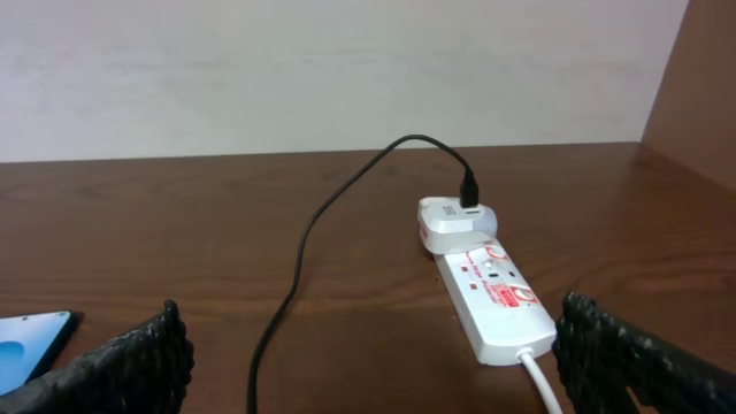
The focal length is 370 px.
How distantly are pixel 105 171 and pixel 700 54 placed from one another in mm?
890

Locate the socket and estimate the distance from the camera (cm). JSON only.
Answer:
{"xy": [493, 294], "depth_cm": 30.2}

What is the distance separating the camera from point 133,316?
316 millimetres

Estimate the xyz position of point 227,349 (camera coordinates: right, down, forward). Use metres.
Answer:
(-0.107, 0.112, 0.288)

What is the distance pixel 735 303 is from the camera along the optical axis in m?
0.331

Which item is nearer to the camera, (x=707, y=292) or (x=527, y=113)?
(x=707, y=292)

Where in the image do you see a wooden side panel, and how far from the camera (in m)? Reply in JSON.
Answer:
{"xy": [702, 105], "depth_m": 0.538}

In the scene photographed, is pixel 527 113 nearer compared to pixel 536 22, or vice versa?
pixel 536 22

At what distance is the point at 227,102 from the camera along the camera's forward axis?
0.565m

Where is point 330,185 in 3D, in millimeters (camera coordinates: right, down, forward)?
(-47, -27, 516)

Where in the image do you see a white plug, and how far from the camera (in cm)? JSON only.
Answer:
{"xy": [454, 222], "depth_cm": 33.5}

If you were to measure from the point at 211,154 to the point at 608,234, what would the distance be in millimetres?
570

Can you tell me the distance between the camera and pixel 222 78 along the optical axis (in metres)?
0.547

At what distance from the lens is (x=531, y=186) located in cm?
51.3

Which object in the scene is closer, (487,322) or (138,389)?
(138,389)

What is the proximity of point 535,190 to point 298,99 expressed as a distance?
36.9cm

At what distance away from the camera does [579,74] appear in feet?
1.931

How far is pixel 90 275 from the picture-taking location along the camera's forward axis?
0.360 metres

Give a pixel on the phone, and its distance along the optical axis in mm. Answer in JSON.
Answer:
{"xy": [29, 340], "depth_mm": 282}

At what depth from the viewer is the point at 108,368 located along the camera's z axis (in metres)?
0.069

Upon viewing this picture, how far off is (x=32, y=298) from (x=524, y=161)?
2.049 ft
